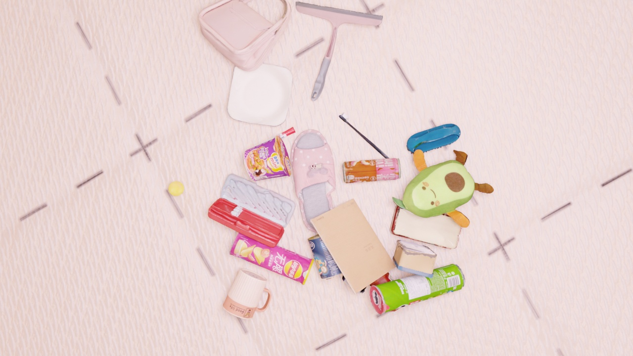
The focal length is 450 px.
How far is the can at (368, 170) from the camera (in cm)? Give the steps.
Opposite edges: (343, 172), (400, 168)
Physical span parallel to the image plane: about 14.9 cm
Apparent span = sqrt((400 - 343)^2 + (172 - 168)^2) = 57 px
Distance from the camera = focal length * physical span / apparent span = 450 * 14.9 / 57 = 117.6 cm
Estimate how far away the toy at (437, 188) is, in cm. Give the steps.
Opposite edges: (413, 153), (494, 190)
Physical span parallel to the image plane: about 22.2 cm
Apparent span = sqrt((494 - 413)^2 + (190 - 153)^2) = 89 px
Distance from the camera = focal length * physical span / apparent span = 450 * 22.2 / 89 = 112.2 cm
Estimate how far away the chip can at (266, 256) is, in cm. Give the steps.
Opposite edges: (234, 241), (309, 272)
Physical span parallel to the image plane: about 21.3 cm
Apparent span = sqrt((309 - 234)^2 + (272 - 241)^2) = 81 px
Distance from the camera = focal length * physical span / apparent span = 450 * 21.3 / 81 = 118.3 cm
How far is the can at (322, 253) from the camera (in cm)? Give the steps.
Opposite edges: (315, 235), (331, 277)
Physical span parallel to the image plane: about 11.7 cm
Apparent span = sqrt((331 - 315)^2 + (277 - 235)^2) = 45 px
Distance from the camera = focal length * physical span / apparent span = 450 * 11.7 / 45 = 117.0 cm
